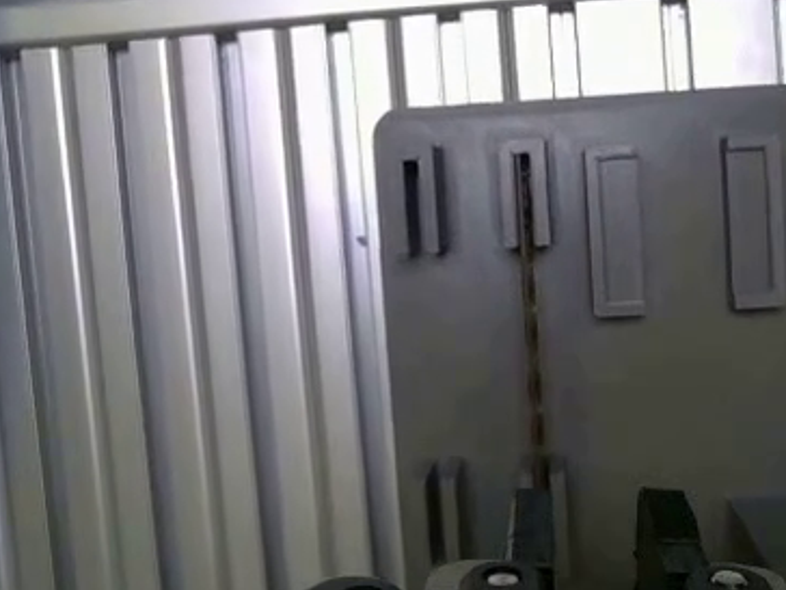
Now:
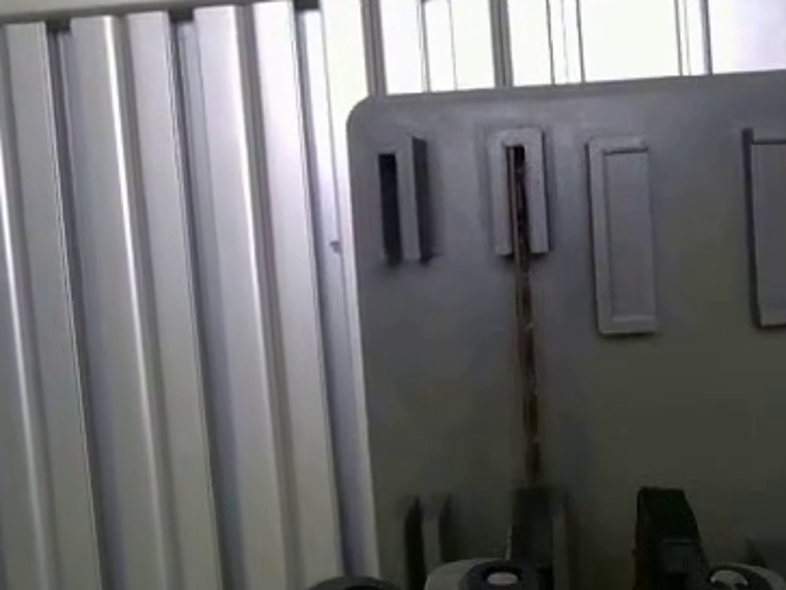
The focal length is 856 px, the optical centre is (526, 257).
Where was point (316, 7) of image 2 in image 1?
[345, 30]
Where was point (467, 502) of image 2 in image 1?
[479, 466]
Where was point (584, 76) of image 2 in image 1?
[581, 91]
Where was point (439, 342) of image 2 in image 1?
[454, 324]
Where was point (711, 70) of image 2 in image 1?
[693, 85]
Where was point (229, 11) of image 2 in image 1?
[269, 34]
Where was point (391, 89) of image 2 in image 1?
[412, 102]
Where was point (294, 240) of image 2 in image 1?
[326, 235]
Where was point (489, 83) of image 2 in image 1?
[497, 96]
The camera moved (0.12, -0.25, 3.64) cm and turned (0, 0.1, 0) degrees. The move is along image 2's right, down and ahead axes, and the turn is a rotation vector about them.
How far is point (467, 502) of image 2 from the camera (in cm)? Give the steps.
Same point in image 1: (479, 466)
Lens distortion: small
Corrected for the turn = (479, 466) rotated by (0, -0.1, 0) degrees = (478, 466)
Shift in y = 466 - 502 = -36 px
Pixels from centre = 466 - 257 = 209 px
Depth = (focal length * move down - pixels from centre * move ahead) / shift = (856 * (-0.25) - 209 * 3.64) / (-36) = (-214 - 760.76) / (-36) = -974.76 / (-36) = 27.1 cm
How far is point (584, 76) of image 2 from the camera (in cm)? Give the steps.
Same point in image 1: (581, 91)
Lens distortion: small
Corrected for the turn = (581, 91) rotated by (0, -0.1, 0) degrees = (579, 91)
Shift in y = 91 - 76 = 15 px
Pixels from centre = 91 - 257 = -166 px
Depth = (focal length * move down - pixels from centre * move ahead) / shift = (856 * (-0.25) - (-166) * 3.64) / 15 = (-214 - (-604.24)) / 15 = 390.24 / 15 = 26.0 cm
